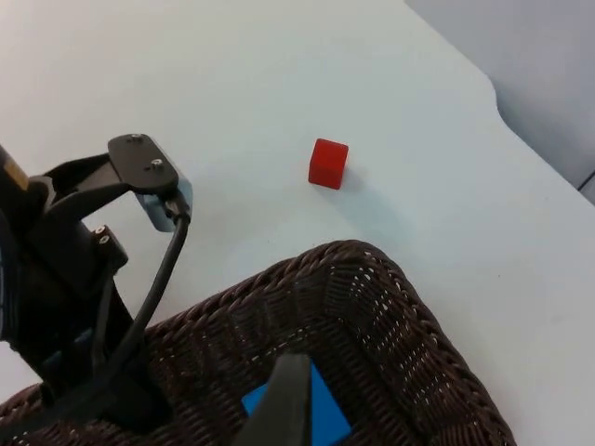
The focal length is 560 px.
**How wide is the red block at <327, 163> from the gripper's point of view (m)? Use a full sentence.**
The red block at <327, 163> is roughly 0.029 m across.

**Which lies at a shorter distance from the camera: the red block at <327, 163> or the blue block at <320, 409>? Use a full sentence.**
Of the red block at <327, 163> and the blue block at <320, 409>, nearest the camera position is the blue block.

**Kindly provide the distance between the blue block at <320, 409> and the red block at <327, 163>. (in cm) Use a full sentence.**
The Euclidean distance from the blue block at <320, 409> to the red block at <327, 163> measures 21.0 cm.

